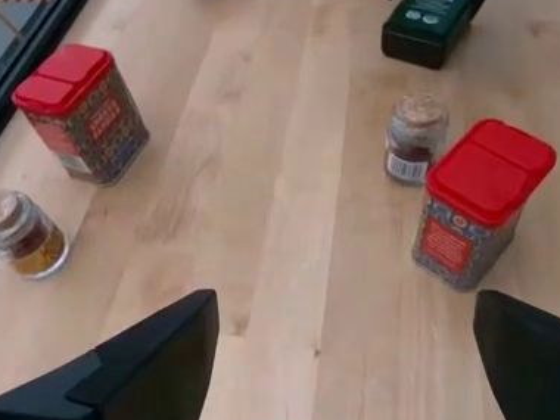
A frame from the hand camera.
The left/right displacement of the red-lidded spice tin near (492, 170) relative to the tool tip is 3 in to the right.
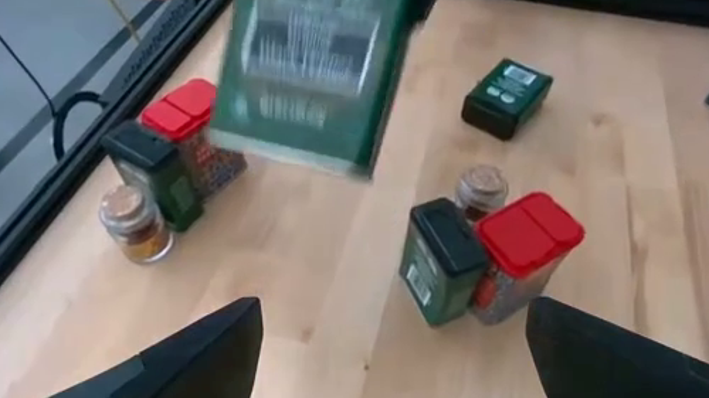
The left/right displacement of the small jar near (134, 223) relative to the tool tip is 7 in to the left.
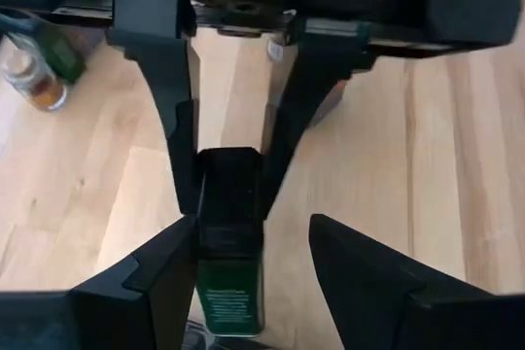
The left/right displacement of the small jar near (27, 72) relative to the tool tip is 8 in to the left.
